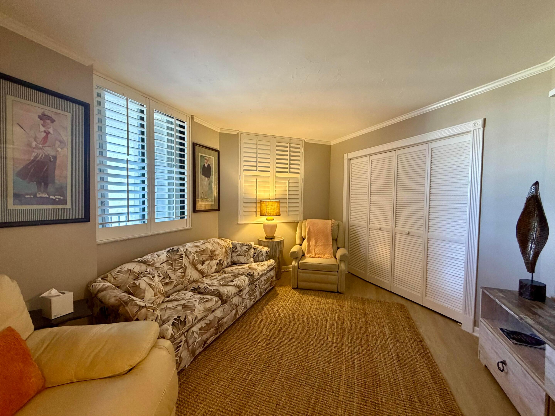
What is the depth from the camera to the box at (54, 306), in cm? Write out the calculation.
Edge pixels: (41, 304), (73, 304)
Physical size parallel to the image plane ≈ 21.8 cm
Apparent size = 73 - 41 = 32 px
Focal length ≈ 220 px
Distance = focal length · physical size / apparent size = 220 · 21.8 / 32 = 149.9 cm
